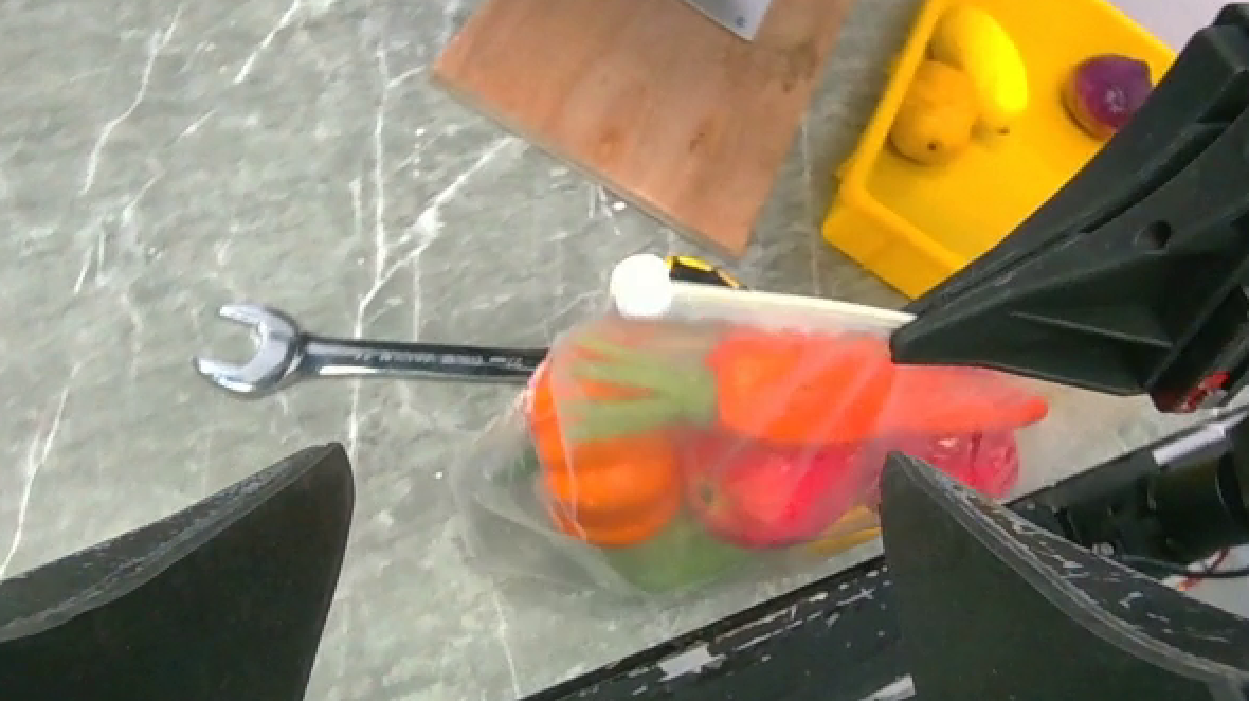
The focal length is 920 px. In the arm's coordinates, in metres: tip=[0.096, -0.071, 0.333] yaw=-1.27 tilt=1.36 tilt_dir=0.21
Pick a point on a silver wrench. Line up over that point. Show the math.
Silver wrench: pixel (295, 354)
Spot straight below the gripper: (362, 679)
Offset right in the image ~ -0.055 m
Offset up in the image ~ 0.152 m
Image right, in the arm's axes = (cos(yaw), sin(yaw)) = (cos(-1.27), sin(-1.27)) = (0.296, -0.955)
Image up, in the arm's axes = (-sin(yaw), cos(yaw)) = (0.955, 0.296)
Move = offset right * image right + offset up * image up = -0.055 * (0.296, -0.955) + 0.152 * (0.955, 0.296) = (0.129, 0.098) m
Goal = tip + move = (0.096, -0.071) + (0.129, 0.098) = (0.225, 0.027) m
Distance to move = sqrt(0.129**2 + 0.098**2) = 0.162 m
Lined up to begin with (within 0.02 m)? 0.162 >= 0.02, so no
